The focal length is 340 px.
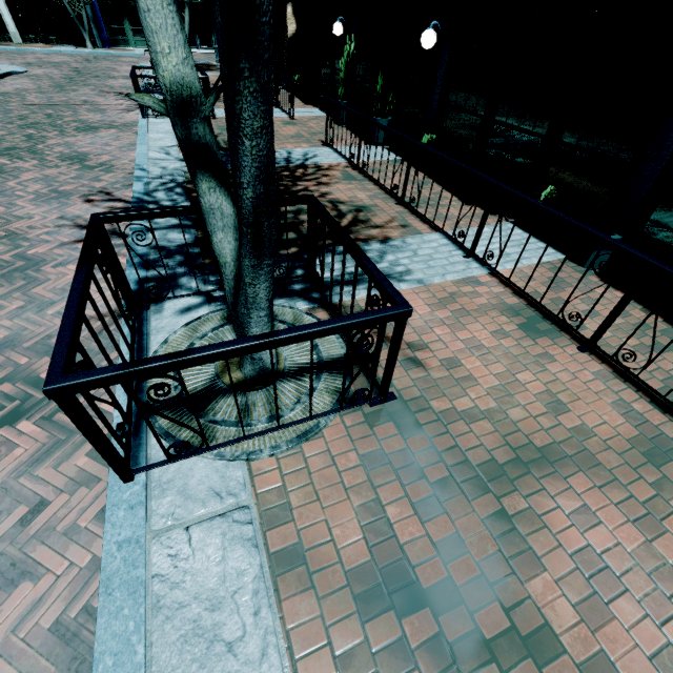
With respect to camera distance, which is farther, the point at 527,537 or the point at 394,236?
the point at 394,236

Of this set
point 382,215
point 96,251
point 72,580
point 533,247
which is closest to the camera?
point 72,580

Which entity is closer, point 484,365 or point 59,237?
point 484,365

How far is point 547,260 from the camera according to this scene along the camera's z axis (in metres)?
4.97

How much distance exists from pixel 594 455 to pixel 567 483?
411mm

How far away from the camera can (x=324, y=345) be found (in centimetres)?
337

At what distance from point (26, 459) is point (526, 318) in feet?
16.1

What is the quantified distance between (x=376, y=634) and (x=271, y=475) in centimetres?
109

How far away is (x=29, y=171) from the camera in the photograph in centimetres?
668

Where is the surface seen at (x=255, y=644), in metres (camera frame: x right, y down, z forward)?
(-0.42, 1.60, 1.75)

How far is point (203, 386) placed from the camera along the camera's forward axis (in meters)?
2.92

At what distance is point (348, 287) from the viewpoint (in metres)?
4.15

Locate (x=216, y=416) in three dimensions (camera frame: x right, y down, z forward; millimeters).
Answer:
(-967, 646, 2703)

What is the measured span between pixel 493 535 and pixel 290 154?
8.48m

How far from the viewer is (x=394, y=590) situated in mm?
1977

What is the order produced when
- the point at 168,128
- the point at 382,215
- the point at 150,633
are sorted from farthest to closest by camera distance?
the point at 168,128, the point at 382,215, the point at 150,633

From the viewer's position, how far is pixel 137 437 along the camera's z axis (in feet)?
8.30

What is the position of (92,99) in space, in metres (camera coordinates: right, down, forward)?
(-8.75, -8.49, 12.05)

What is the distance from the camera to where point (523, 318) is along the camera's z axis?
3.95 m

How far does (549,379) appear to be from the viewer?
3268 mm

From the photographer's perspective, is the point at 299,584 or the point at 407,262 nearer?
the point at 299,584

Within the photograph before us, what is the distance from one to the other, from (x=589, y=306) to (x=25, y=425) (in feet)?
19.6

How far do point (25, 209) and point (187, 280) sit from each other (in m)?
3.81
